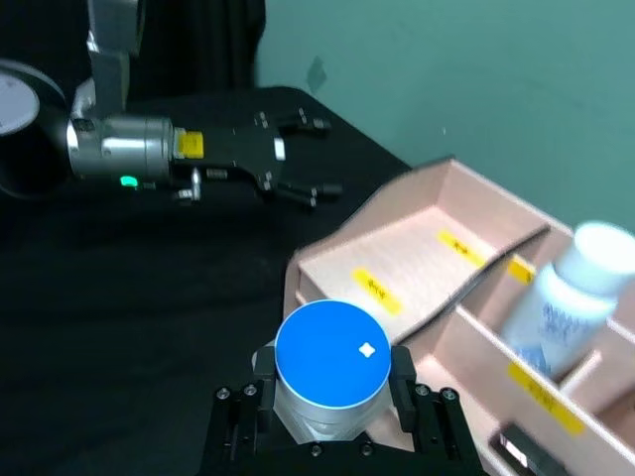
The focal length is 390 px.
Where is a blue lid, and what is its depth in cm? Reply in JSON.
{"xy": [331, 346], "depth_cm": 15.5}
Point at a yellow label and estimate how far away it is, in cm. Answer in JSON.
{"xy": [570, 421], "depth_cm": 22.6}
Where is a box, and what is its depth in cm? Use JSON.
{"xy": [440, 222], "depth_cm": 38.5}
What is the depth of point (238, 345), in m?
0.353
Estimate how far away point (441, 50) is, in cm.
53.5
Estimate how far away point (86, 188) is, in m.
0.502
